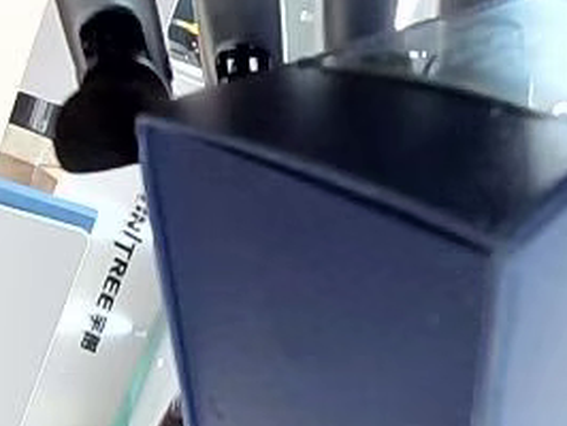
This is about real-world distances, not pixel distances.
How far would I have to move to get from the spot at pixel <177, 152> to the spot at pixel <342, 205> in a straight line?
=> It comes to 0.02 m.
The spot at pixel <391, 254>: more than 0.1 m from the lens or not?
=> no
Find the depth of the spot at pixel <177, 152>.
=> It's roughly 0.08 m from the lens.
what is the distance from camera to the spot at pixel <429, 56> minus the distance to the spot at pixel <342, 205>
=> The spot at pixel <429, 56> is 0.03 m farther back.
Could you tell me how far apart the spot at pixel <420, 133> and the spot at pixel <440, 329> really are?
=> Just about 0.02 m.
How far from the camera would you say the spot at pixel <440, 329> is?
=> The depth is 0.07 m.
